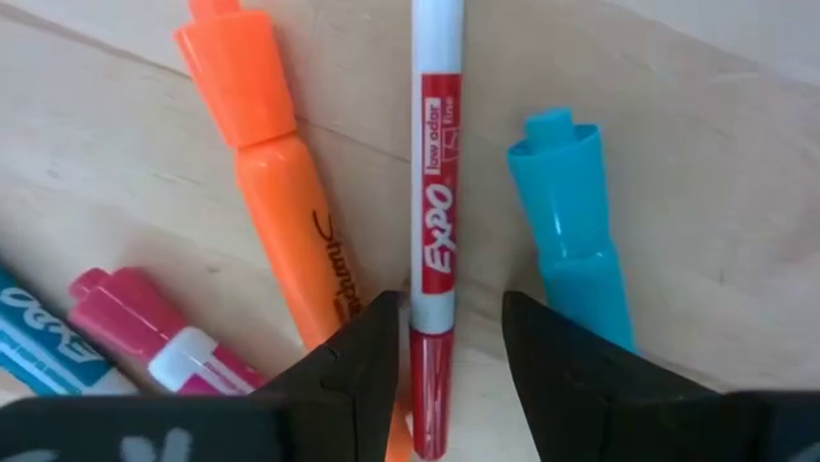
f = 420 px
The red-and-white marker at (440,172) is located 1.6 in from the end effector's fingertips.
